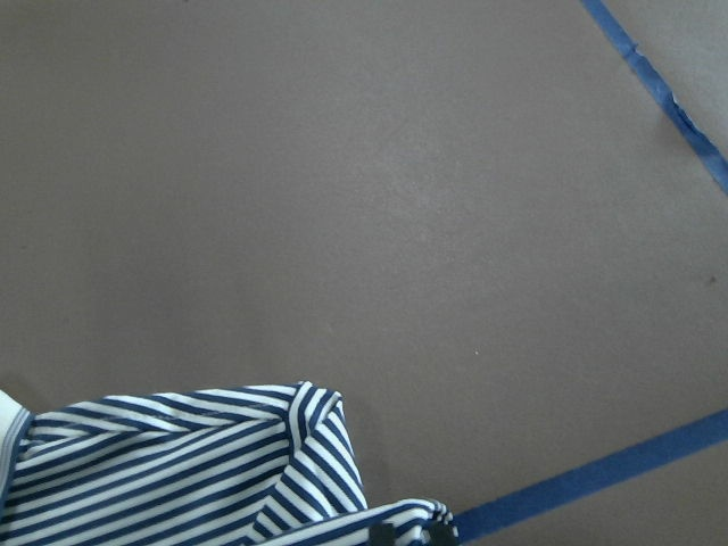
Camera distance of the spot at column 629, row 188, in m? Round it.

Roughly 0.24 meters.

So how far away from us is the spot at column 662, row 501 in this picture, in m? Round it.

The camera is 0.19 meters from the spot at column 662, row 501.

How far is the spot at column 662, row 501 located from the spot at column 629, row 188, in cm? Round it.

Looks like 13 centimeters.

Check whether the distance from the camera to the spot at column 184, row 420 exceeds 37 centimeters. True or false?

False

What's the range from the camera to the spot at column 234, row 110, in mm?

I'd estimate 287 millimeters.

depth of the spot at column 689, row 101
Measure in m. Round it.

It's 0.26 meters away.

